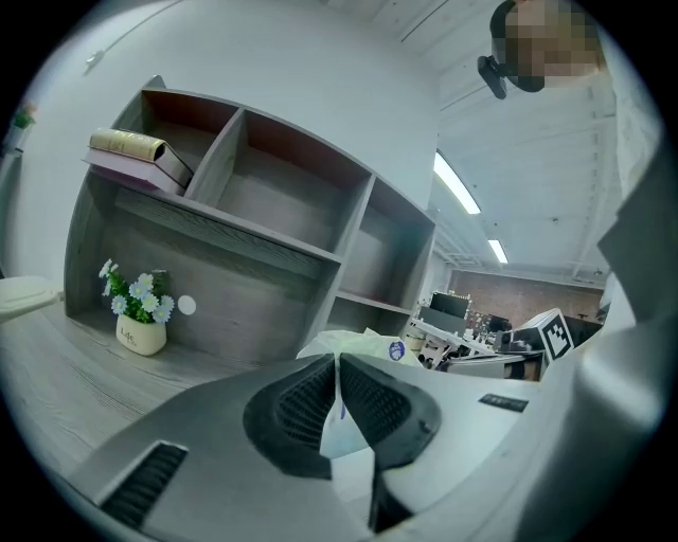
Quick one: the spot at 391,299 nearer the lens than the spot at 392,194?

Nope.

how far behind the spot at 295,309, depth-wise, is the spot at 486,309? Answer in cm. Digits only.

342.9

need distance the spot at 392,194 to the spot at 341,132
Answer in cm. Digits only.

28.8

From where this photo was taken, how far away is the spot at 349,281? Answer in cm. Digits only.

48.4

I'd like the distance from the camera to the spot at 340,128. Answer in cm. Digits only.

42.4

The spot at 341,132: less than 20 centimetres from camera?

Nope.

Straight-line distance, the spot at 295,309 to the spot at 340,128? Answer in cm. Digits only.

59.1

